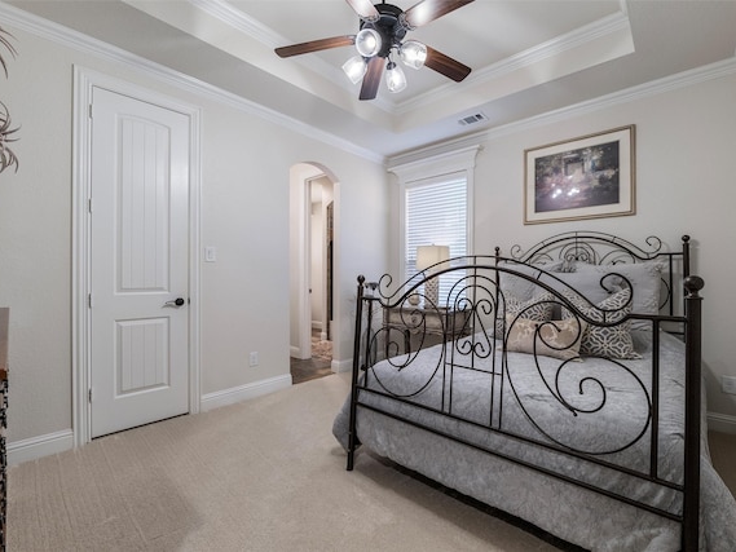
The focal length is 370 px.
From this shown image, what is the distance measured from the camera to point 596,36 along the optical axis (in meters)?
2.58

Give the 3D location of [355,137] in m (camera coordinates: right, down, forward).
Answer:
(-0.13, -1.52, 4.11)

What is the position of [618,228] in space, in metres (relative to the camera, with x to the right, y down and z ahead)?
(2.09, -0.40, 3.00)

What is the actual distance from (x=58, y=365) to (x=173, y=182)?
1.45m

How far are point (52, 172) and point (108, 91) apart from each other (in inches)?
26.7

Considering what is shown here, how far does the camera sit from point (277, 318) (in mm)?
3625

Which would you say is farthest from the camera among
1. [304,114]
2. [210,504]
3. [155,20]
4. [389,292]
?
[389,292]

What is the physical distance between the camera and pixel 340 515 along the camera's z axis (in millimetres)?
1772

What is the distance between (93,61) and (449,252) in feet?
11.0

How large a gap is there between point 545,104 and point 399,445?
3024mm

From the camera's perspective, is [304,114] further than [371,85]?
Yes

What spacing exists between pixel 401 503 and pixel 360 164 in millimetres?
3606

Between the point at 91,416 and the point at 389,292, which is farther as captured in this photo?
the point at 389,292

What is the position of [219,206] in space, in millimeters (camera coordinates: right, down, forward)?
(-1241, -588, 3193)

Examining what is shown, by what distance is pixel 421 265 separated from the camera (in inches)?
157

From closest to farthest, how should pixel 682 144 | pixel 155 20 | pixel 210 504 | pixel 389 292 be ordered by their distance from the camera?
pixel 210 504 → pixel 155 20 → pixel 682 144 → pixel 389 292

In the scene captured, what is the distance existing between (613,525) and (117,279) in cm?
309

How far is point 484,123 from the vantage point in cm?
363

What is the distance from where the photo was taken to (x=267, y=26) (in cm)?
273

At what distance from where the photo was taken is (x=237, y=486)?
2.02m

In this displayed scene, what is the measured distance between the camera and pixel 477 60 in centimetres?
302

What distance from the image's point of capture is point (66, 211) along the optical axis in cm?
246

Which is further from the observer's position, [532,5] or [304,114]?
[304,114]
